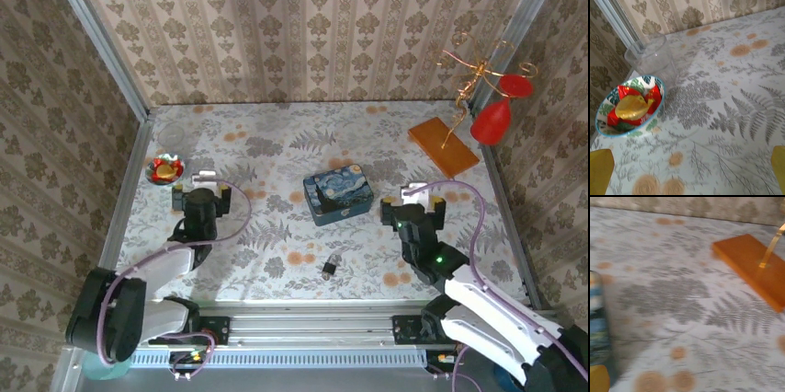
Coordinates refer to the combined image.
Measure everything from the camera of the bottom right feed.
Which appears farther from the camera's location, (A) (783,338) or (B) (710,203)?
(B) (710,203)

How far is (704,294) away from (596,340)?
0.666 ft

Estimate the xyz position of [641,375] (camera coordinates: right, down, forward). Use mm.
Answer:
(-57, 102, 243)

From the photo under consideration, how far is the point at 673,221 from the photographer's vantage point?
0.516 meters

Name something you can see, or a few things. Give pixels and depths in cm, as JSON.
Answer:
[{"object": "orange slab", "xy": [763, 270], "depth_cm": 38.9}]

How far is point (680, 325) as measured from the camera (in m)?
0.300

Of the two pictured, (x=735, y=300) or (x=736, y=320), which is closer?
(x=736, y=320)

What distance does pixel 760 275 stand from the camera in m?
0.378

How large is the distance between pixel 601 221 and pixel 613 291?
0.230 m

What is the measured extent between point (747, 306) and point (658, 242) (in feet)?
0.796

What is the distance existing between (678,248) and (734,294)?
0.166m

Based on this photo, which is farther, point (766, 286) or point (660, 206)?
point (660, 206)

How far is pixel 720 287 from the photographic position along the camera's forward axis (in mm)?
367

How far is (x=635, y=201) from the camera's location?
0.521 m

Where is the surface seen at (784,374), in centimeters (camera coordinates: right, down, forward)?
(13.8, 11.4, 25.9)

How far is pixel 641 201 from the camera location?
0.523 meters

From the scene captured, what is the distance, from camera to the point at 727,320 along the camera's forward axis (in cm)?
31.5

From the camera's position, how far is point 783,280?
1.228 feet
